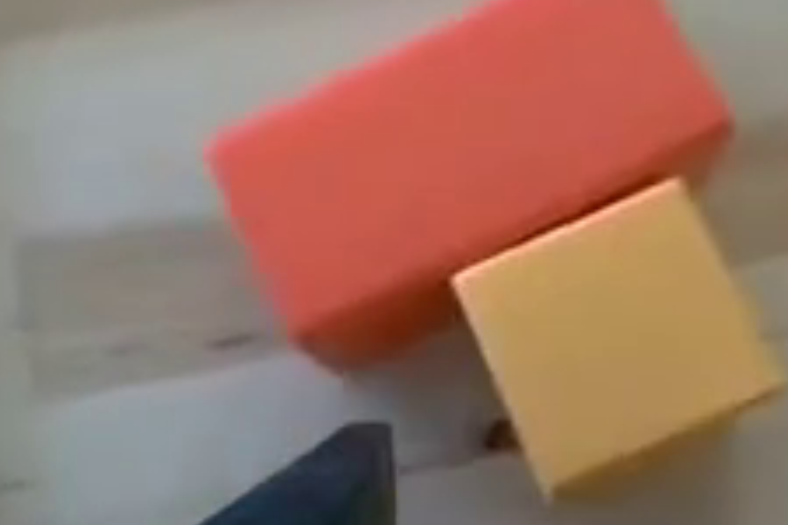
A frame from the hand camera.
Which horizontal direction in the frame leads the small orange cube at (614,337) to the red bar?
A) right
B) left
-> B
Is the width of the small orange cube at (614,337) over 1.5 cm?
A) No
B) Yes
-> B
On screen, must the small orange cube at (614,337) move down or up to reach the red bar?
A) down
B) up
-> B
